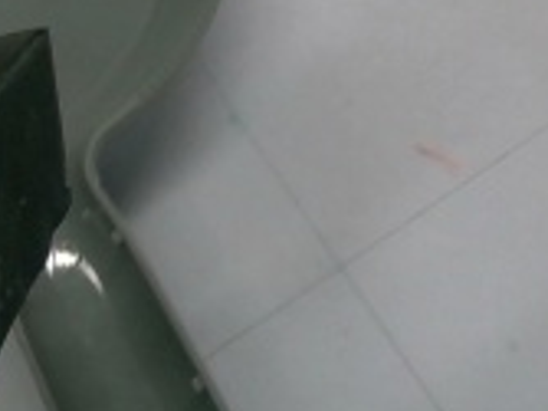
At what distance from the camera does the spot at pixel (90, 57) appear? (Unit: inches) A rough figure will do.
It's 8 inches away.

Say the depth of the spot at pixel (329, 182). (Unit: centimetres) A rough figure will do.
That's 19 centimetres.

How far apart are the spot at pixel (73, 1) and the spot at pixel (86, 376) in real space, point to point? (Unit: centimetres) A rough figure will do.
About 11 centimetres apart.

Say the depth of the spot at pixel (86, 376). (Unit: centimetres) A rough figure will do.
Approximately 14 centimetres.

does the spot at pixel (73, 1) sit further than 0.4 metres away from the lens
No

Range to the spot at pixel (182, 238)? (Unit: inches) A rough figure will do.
Close to 7 inches.

